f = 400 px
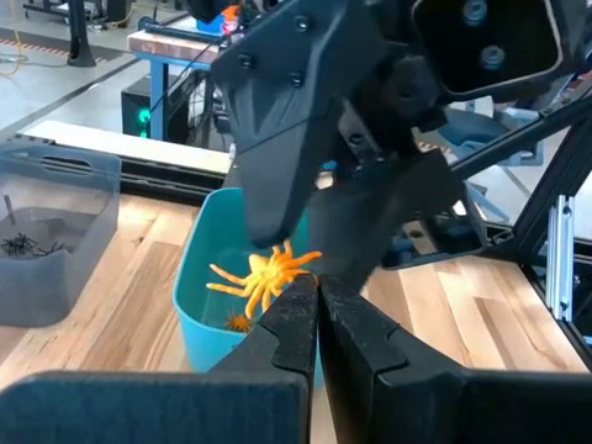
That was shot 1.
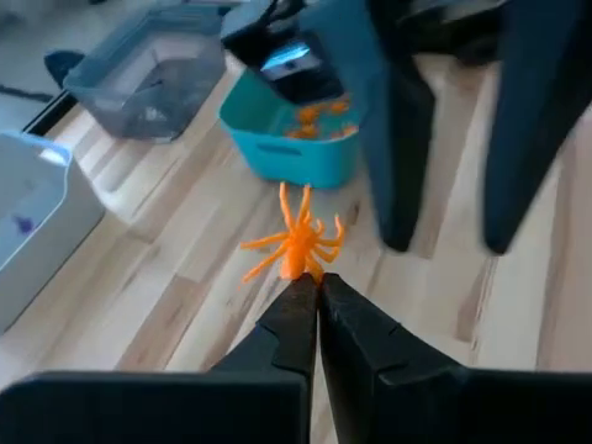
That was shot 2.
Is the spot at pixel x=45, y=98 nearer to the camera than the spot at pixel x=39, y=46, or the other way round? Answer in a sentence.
In this photo, of the spot at pixel x=39, y=46 and the spot at pixel x=45, y=98, the one closer to the camera is the spot at pixel x=45, y=98.
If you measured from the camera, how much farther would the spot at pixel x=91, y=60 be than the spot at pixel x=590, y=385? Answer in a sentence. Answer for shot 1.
Subtracting the depth of the spot at pixel x=590, y=385 from that of the spot at pixel x=91, y=60 gives 151.7 in.
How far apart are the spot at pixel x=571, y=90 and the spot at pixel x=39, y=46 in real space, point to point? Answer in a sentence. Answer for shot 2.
The spot at pixel x=39, y=46 lies at a distance from the spot at pixel x=571, y=90 of about 133.8 in.
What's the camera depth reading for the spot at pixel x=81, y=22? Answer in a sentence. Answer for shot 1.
The z-distance from the camera to the spot at pixel x=81, y=22 is 152.8 in.
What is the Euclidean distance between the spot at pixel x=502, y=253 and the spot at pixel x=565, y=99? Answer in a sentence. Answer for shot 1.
The distance separating the spot at pixel x=502, y=253 and the spot at pixel x=565, y=99 is roughly 8.3 in.
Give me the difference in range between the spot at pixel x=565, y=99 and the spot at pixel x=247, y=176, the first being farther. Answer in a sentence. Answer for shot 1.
Along the viewing axis, the spot at pixel x=565, y=99 lies beyond the spot at pixel x=247, y=176 by 13.5 in.
